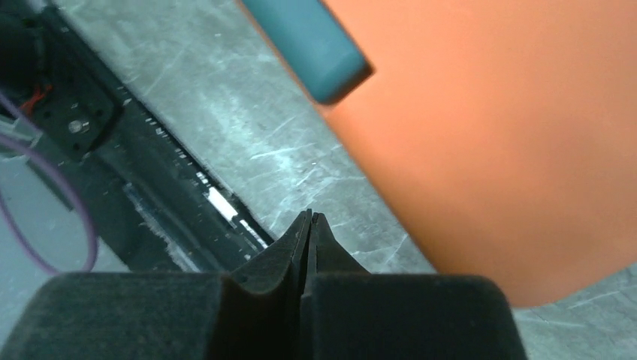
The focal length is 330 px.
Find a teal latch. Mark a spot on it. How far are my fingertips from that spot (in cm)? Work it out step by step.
Where the fingertips would meet: pixel (311, 219), depth: about 14.9 cm
Teal latch: pixel (308, 37), depth: about 7.9 cm
Ahead = object depth - fingertip depth = 7.9 - 14.9 = -7.0 cm
Right of the fingertips: about 0.2 cm
Down from the fingertips: about -5.3 cm
Distance = sqrt(ahead^2 + right^2 + down^2) = sqrt((-7.0)^2 + 0.2^2 + (-5.3)^2) = 8.8 cm
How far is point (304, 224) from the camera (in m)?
0.123
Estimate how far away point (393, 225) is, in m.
0.236
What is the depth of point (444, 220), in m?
0.077
